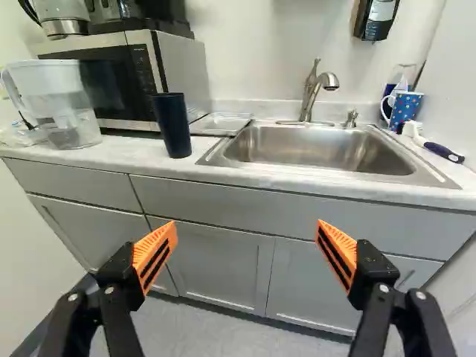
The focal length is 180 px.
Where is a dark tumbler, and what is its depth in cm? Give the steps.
Location: (169, 104)
Edges: (166, 93), (177, 158)
Apparent span = √((177 − 166)² + (158 − 93)²) = 66 px
True span ≈ 17.1 cm
Depth = focal length × true span ÷ apparent span = 180 × 17.1 ÷ 66 = 46.6 cm
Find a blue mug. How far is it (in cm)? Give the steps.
Location: (407, 105)
Edges: (396, 91), (411, 119)
Apparent span = √((411 − 396)² + (119 − 91)²) = 32 px
True span ≈ 12.6 cm
Depth = focal length × true span ÷ apparent span = 180 × 12.6 ÷ 32 = 70.9 cm
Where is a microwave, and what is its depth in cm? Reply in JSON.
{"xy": [126, 66], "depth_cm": 54.9}
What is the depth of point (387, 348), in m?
0.682
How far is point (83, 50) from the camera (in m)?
0.549
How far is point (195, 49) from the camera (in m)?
0.721
